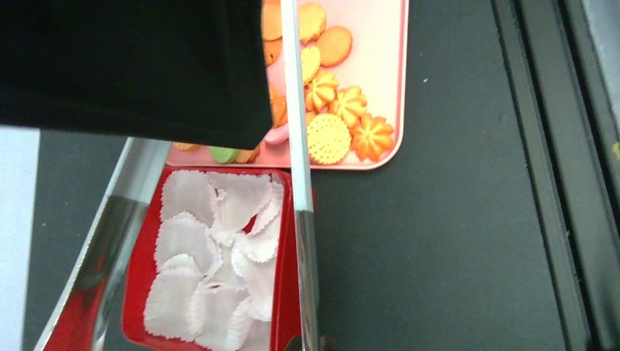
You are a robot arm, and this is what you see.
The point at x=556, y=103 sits twenty-five centimetres from the camera.
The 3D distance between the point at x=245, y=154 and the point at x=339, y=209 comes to twelve centimetres.
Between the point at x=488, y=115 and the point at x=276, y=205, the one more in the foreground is the point at x=488, y=115.
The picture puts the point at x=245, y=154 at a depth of thirty-four centimetres.
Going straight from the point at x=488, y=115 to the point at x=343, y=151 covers thirteen centimetres.
